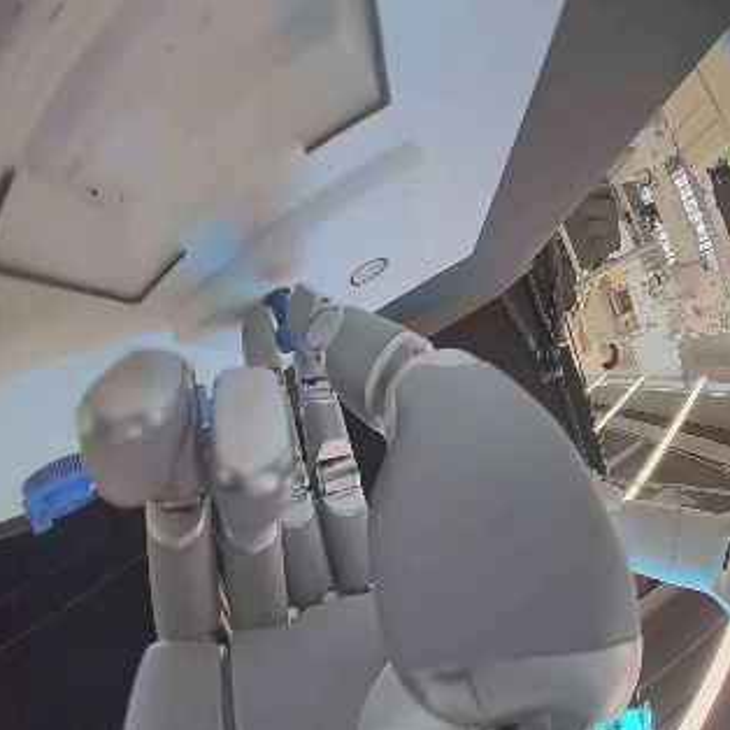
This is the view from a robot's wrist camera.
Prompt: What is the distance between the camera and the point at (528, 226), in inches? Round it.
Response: It's 11 in away.

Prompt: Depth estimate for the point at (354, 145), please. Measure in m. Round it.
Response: Looks like 0.08 m.

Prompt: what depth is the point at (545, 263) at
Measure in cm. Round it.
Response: About 60 cm.

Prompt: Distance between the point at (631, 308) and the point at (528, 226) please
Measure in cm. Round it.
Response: Roughly 367 cm.

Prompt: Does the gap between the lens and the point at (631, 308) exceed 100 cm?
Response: yes

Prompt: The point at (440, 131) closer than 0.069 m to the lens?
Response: no

